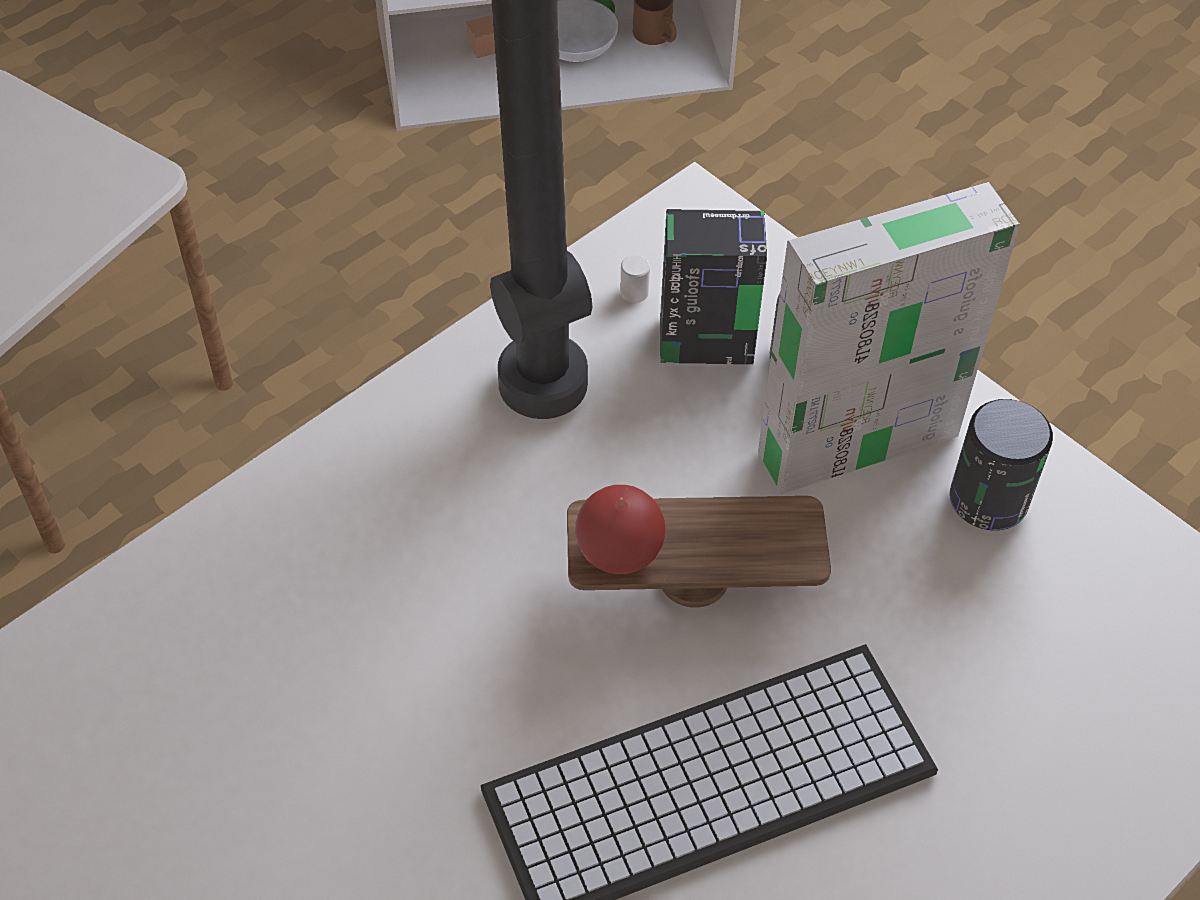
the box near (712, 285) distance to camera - 1.65 meters
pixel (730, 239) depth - 1.63 meters
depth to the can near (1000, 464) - 1.54 meters
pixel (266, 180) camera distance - 3.11 meters
